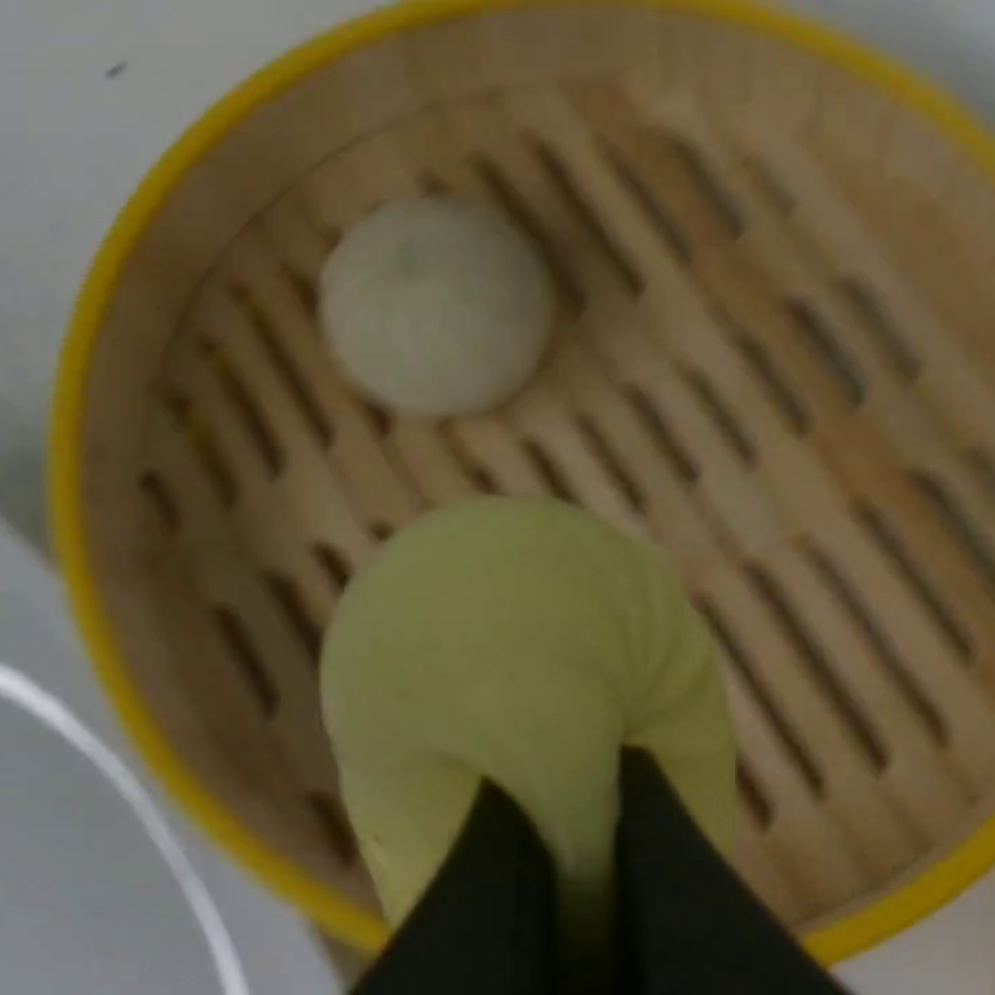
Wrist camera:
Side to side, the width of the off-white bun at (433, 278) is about 2.1 inches.
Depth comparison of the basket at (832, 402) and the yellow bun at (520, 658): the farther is the basket.
